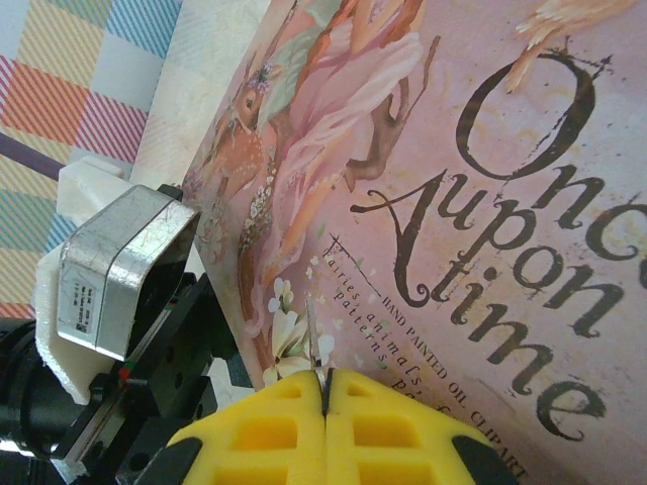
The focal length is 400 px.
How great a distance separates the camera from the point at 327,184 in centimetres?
12.4

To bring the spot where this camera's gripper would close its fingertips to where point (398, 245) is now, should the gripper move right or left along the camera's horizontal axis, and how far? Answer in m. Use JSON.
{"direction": "right", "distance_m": 0.018}

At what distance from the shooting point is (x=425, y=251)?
0.093 meters

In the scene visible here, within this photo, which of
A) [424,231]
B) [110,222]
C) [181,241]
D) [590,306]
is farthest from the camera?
[181,241]

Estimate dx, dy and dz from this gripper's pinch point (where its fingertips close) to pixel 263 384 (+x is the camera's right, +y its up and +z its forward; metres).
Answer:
(-0.020, -0.011, 0.036)

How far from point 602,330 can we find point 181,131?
48.1 centimetres

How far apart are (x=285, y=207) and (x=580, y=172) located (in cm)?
8.9

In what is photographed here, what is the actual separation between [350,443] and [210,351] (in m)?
0.148

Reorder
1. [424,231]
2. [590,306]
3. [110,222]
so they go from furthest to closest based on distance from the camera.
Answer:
[110,222], [424,231], [590,306]

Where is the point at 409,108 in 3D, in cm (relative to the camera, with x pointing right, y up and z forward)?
(2.4, 3.5, 10.3)

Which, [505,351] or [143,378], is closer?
[505,351]

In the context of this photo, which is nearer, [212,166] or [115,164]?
[212,166]

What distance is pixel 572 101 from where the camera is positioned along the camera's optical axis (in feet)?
0.242

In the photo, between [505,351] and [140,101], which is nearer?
[505,351]

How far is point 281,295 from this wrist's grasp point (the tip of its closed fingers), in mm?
45

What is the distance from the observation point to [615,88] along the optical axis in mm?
69

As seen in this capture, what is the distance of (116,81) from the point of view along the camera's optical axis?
605 millimetres

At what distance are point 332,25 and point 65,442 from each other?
0.165 metres

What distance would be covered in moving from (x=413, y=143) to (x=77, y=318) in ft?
0.358

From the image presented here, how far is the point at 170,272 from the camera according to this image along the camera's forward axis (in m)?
0.147

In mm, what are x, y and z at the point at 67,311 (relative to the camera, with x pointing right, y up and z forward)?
(-75, -20, 117)

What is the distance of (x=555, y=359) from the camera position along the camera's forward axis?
0.069 metres

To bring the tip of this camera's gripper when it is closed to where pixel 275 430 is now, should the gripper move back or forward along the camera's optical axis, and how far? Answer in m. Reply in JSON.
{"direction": "back", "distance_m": 0.020}

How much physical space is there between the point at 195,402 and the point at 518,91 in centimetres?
17.1

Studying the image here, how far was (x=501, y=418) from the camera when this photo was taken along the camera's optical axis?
0.073m

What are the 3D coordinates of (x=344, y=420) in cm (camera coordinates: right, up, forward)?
(0.4, -3.1, 6.9)

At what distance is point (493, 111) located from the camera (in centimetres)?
8.5
